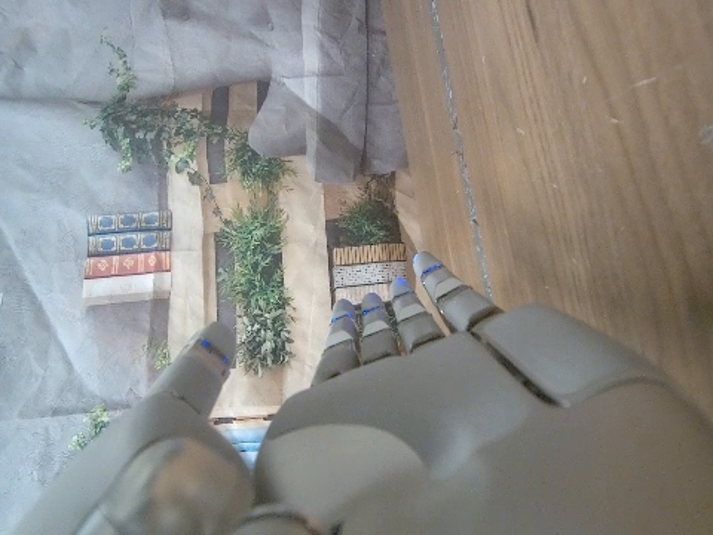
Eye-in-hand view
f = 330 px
how far away is the spot at pixel column 42, row 83 from the camera in this shot
Give it in meters. Roughly is fine. Leave out the unit. Answer: 0.64
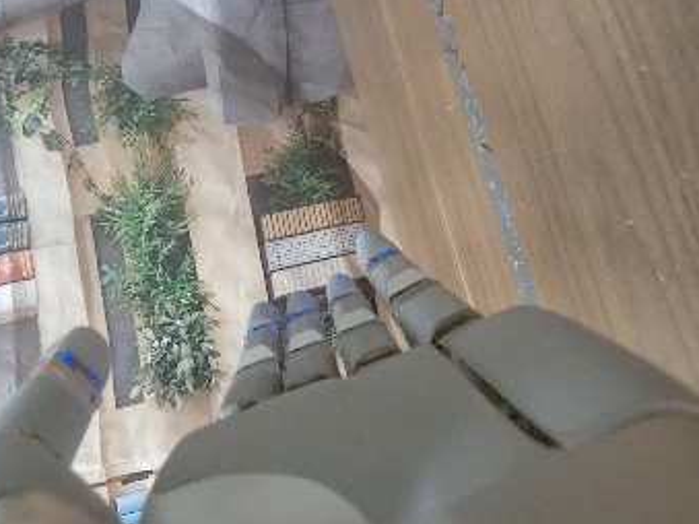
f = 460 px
how far away is the spot at pixel column 153, row 438 from the camera in this shot
Give it in meters. Roughly is fine. Leave out the unit. Answer: 0.47
